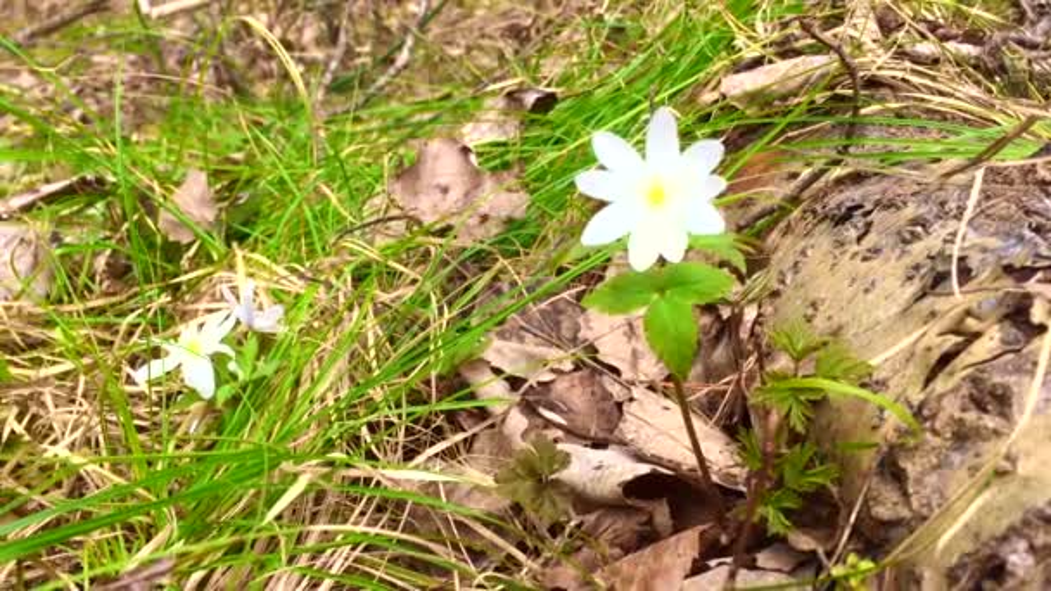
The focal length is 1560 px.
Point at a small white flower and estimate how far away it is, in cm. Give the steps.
Location: (654, 192)
Edge pixels: (585, 244), (718, 140)
Size in the image = sqrt((718 - 585)^2 + (244 - 140)^2) = 169 px
Physical size ≈ 3.9 cm
Distance from the camera = focal length * physical size / size in the image = 1560 * 3.9 / 169 = 36.0 cm
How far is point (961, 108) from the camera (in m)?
0.471
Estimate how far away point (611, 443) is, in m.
0.417
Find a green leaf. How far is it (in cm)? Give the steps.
Location: (854, 393)
Edge pixels: (778, 382), (918, 424)
Size in the image = sqrt((918 - 778)^2 + (424 - 382)^2) = 146 px
Physical size ≈ 3.3 cm
Distance from the camera = focal length * physical size / size in the image = 1560 * 3.3 / 146 = 35.3 cm
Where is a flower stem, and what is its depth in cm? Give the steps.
Location: (699, 453)
Edge pixels: (673, 374), (725, 529)
Size in the image = sqrt((725 - 673)^2 + (529 - 374)^2) = 163 px
Physical size ≈ 3.9 cm
Distance from the camera = focal length * physical size / size in the image = 1560 * 3.9 / 163 = 37.3 cm
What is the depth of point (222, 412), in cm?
45.8
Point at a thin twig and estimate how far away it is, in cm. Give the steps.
Location: (847, 128)
Edge pixels: (785, 213), (842, 47)
Size in the image = sqrt((842 - 785)^2 + (213 - 47)^2) = 176 px
Physical size ≈ 5.1 cm
Distance from the camera = focal length * physical size / size in the image = 1560 * 5.1 / 176 = 45.2 cm
